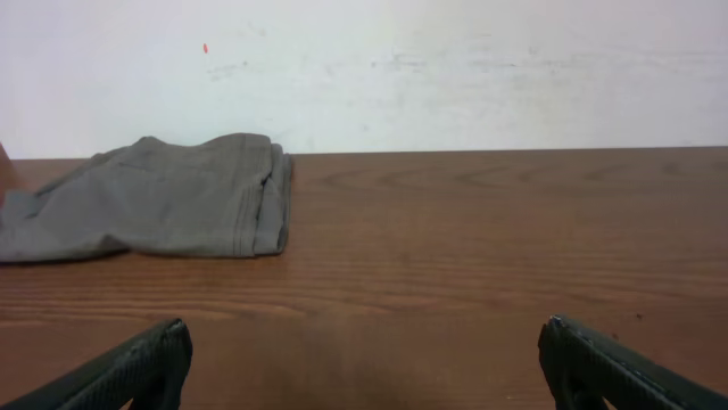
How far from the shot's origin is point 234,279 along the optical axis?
35.8 cm

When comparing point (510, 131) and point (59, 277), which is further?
point (510, 131)

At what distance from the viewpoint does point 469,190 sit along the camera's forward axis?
0.506m

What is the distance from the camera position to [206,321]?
31.3cm

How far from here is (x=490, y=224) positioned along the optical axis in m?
0.436

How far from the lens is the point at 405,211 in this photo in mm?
463

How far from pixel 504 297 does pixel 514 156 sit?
33.3 cm

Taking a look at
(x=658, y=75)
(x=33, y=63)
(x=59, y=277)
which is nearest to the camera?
(x=59, y=277)

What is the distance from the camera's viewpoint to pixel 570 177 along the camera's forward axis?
1.778 feet

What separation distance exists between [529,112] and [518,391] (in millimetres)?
460

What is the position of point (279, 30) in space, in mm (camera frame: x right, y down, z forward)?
(-123, -248, 518)

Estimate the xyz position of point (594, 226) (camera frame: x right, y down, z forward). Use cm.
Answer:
(26.9, 2.4, 43.3)

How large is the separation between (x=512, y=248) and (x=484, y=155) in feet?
0.816

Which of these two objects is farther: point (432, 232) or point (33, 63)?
point (33, 63)

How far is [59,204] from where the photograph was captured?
39.3 centimetres

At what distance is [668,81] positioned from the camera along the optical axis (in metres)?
0.573

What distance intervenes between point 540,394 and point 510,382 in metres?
0.021

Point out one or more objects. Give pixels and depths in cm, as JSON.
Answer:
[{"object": "white wall", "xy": [456, 68], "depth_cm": 55.1}]
